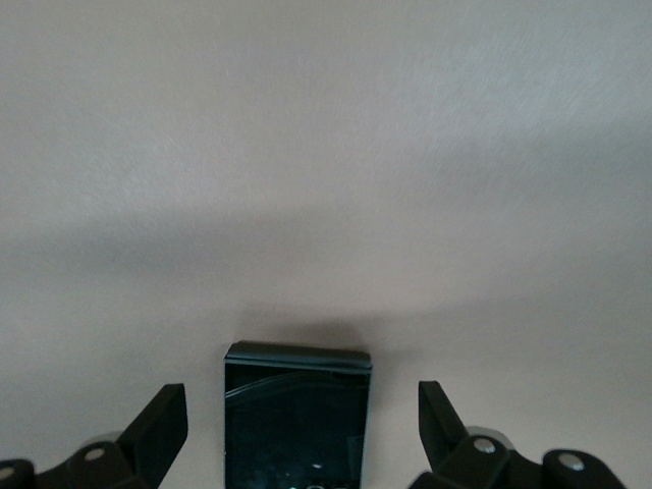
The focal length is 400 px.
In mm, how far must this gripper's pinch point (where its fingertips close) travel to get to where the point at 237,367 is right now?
42

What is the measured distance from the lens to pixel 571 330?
197mm

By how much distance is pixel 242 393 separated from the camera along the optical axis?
0.629 ft

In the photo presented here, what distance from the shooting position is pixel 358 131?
18.5cm

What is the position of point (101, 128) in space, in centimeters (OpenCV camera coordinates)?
(-10.9, -5.7, 18.8)

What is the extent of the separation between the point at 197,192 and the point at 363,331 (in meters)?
0.11

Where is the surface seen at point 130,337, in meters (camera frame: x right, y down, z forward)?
(-0.104, 0.048, 0.206)

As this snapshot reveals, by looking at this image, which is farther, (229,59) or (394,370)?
(394,370)

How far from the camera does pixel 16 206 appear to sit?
0.20 meters

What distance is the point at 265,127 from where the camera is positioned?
0.609 feet

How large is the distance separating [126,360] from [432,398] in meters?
0.16

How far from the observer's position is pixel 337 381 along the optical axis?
18.9 centimetres

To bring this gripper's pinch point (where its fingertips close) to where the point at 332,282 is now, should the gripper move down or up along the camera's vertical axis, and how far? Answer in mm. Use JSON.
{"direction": "up", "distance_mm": 41}

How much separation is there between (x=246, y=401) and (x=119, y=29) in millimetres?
186

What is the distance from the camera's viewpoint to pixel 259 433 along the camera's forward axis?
0.640 ft

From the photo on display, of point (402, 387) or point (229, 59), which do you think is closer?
point (229, 59)

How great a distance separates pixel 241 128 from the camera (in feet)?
0.61

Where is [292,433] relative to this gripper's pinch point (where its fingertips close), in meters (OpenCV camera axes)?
(-0.007, 0.033, 0.031)

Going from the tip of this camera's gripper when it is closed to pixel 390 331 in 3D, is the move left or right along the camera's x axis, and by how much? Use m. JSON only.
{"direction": "right", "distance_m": 0.043}

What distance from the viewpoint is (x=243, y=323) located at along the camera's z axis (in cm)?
20.3

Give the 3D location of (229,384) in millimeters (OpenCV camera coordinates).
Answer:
(-48, 67, 191)

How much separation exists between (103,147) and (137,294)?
0.07 meters

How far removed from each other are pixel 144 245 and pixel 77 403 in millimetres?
99

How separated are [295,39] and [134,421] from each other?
16.5 cm
